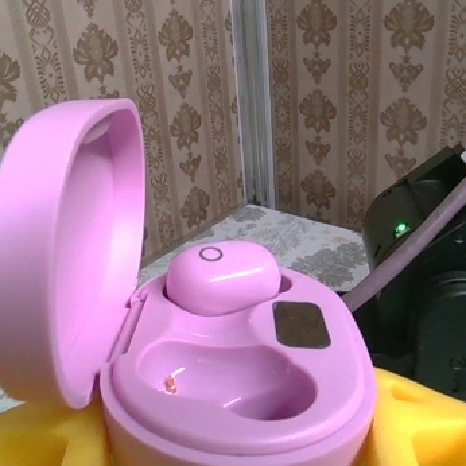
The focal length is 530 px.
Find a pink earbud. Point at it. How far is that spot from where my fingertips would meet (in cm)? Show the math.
Where the fingertips would meet: pixel (236, 398), depth ≈ 9.4 cm
Pink earbud: pixel (217, 279), depth ≈ 8.9 cm
Ahead = object depth − fingertip depth = 8.9 − 9.4 = -0.5 cm
Right of the fingertips ≈ -0.3 cm
Down from the fingertips ≈ -2.2 cm
Straight-line distance = √(ahead² + right² + down²) = √((-0.5)² + (-0.3)² + (-2.2)²) = 2.3 cm
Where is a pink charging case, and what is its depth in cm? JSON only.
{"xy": [229, 371], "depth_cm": 7.9}
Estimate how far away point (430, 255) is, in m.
0.20
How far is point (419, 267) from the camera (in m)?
0.21
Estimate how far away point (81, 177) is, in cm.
8.7
